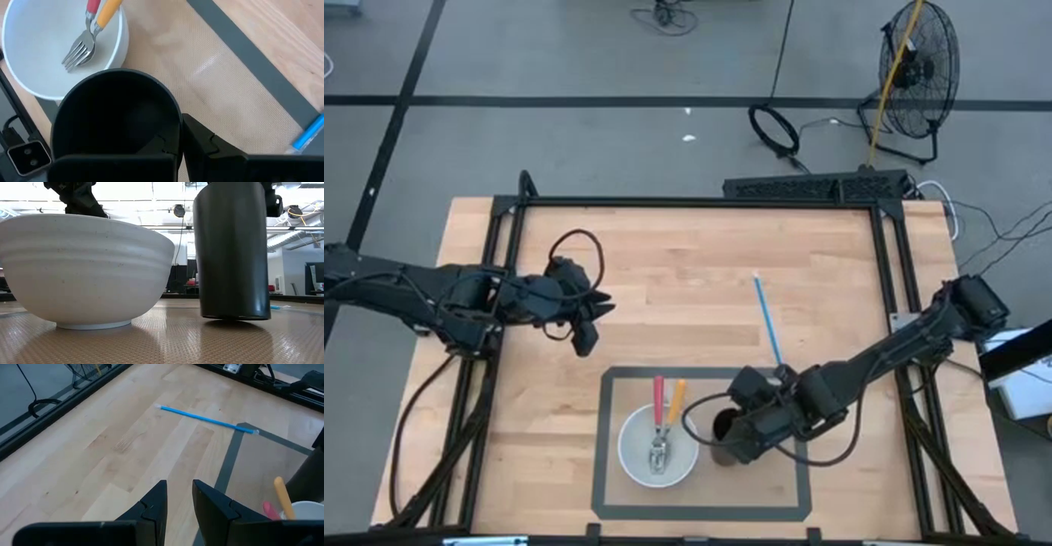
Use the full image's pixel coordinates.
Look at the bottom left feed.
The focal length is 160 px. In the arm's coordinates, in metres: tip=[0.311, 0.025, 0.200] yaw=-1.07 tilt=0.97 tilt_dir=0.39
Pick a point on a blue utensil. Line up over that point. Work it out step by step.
Blue utensil: at (202, 418)
Spot straight below the gripper: (150, 537)
Error right in the picture: about 0.127 m
Error up in the picture: about 0.296 m
Picture right, in the arm's axes = (cos(yaw), sin(yaw)) = (cos(-1.07), sin(-1.07)) = (0.480, -0.877)
Picture up, in the arm's axes = (-sin(yaw), cos(yaw)) = (0.877, 0.480)
Move = error right * picture right + error up * picture up = 0.127 * (0.480, -0.877) + 0.296 * (0.877, 0.480) = (0.321, 0.031) m
Target = tip + move = (0.311, 0.025) + (0.321, 0.031) = (0.632, 0.056) m
Length of the move = sqrt(0.321^2 + 0.031^2) = 0.322 m
Lined up before the move (within 0.02 m)? 0.322 >= 0.02, so no
